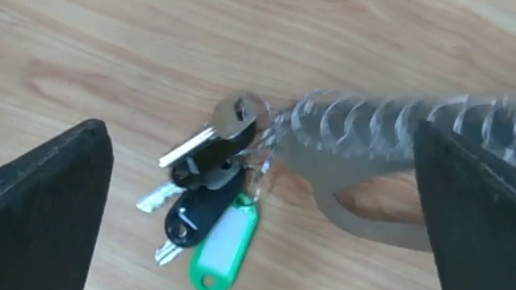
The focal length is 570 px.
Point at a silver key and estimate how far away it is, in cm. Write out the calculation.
Pixel: (236, 111)
Endpoints: (166, 168), (255, 98)
Apparent size = √((255 − 166)² + (168 − 98)²) = 113 px
Actual size ≈ 5.5 cm
Depth = focal length × actual size ÷ apparent size = 570 × 5.5 ÷ 113 = 27.7 cm
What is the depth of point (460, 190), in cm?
11.5
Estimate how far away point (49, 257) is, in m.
0.108
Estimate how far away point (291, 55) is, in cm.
28.5
